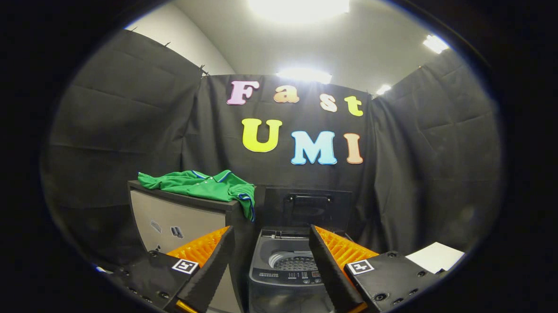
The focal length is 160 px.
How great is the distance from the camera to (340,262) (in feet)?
0.241

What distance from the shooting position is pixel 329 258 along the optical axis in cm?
8.1

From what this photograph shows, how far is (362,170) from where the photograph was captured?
46.50 inches

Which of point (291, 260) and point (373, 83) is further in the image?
point (373, 83)

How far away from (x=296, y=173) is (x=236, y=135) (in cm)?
57.1

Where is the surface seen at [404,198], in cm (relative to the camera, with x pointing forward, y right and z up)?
(78.3, 89.2, -31.3)

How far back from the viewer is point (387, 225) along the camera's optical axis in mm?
783

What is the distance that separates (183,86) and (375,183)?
183.8 cm

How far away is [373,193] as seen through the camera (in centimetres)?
102.8

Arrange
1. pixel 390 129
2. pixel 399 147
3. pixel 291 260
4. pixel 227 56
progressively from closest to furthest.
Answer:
pixel 291 260 < pixel 399 147 < pixel 390 129 < pixel 227 56

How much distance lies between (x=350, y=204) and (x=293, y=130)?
83.2 cm

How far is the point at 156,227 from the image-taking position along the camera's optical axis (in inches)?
11.75

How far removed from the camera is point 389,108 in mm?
1095

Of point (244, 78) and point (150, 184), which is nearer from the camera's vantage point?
point (150, 184)

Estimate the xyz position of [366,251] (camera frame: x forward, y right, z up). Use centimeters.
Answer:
(7.9, 6.6, -7.9)

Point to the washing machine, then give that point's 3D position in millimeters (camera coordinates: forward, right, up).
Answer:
[291,270], at (327, 37, -373)

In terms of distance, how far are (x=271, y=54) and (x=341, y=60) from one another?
1237mm

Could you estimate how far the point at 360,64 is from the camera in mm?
2004
